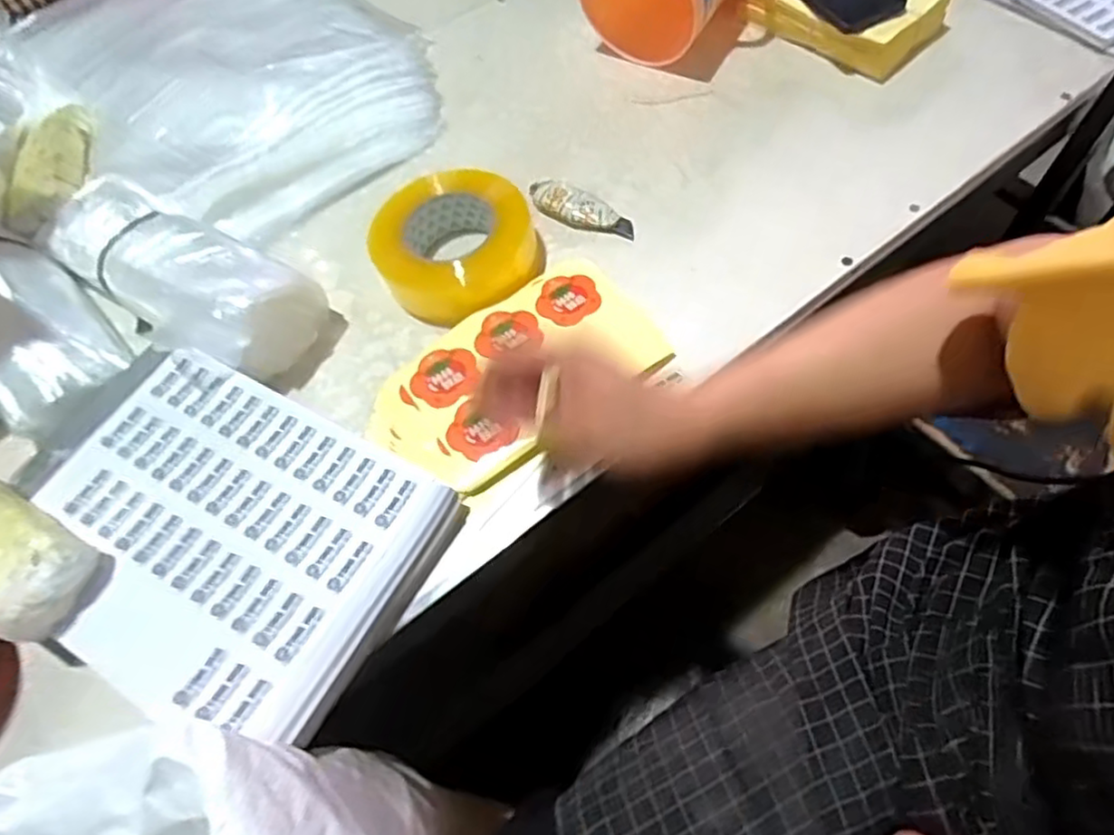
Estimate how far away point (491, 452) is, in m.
0.54
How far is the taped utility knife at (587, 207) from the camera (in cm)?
63.3
